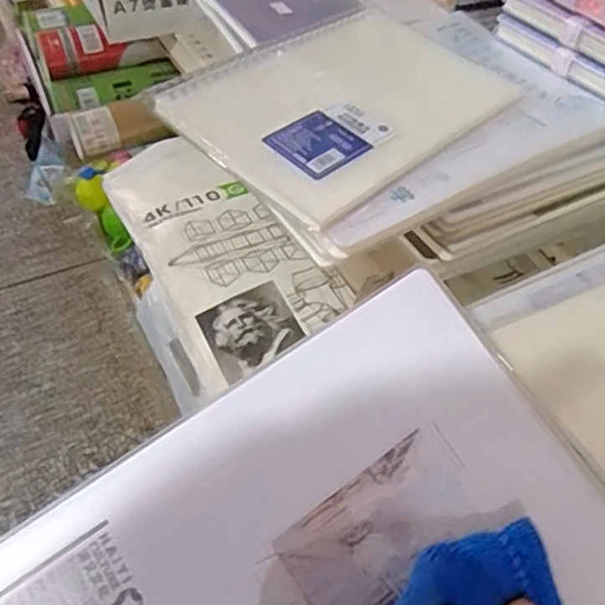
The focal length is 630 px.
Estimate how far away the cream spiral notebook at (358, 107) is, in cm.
41.8
